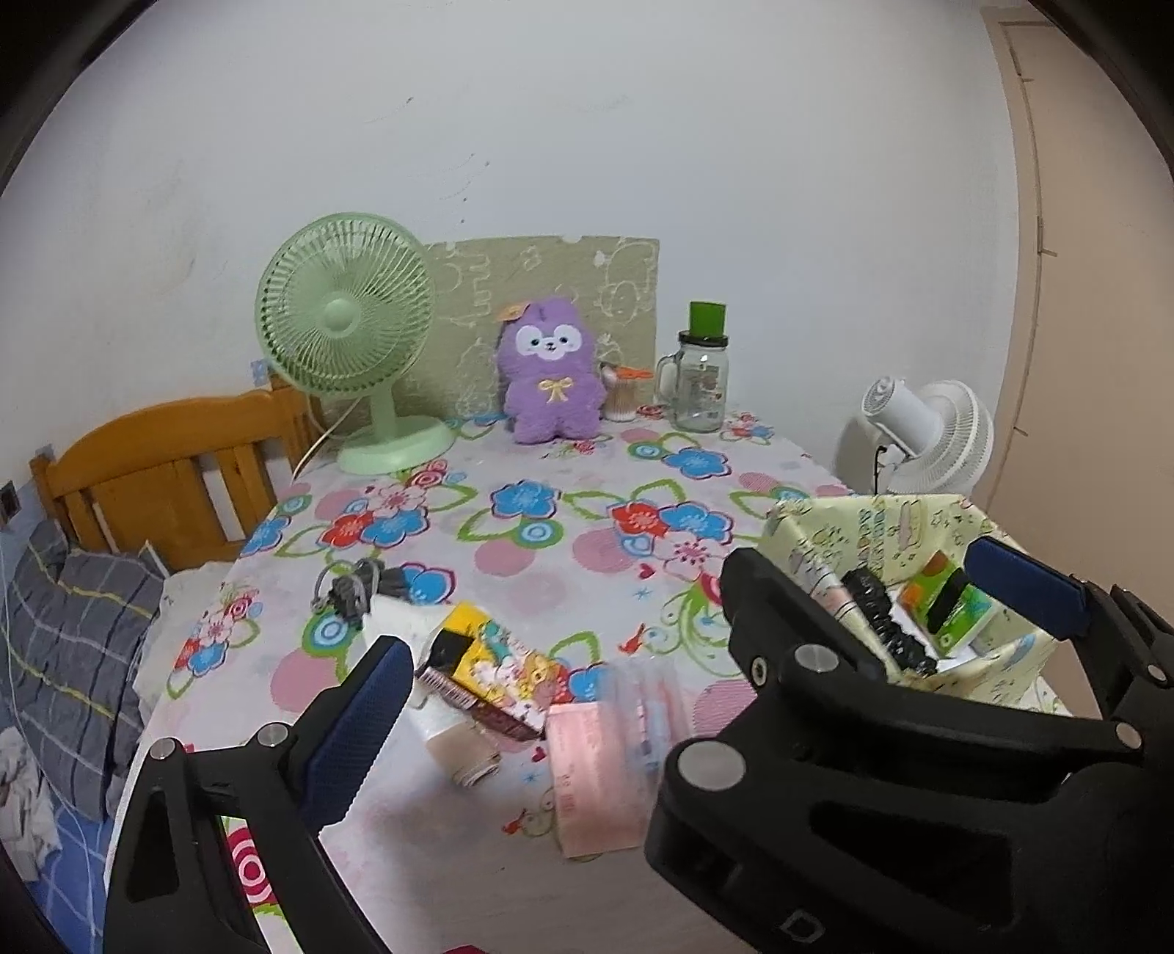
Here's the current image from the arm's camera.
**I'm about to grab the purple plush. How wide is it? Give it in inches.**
~5.1 inches

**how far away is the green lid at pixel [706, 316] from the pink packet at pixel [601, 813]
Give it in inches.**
~22.8 inches

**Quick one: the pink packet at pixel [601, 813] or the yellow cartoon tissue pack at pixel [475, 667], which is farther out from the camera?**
the yellow cartoon tissue pack

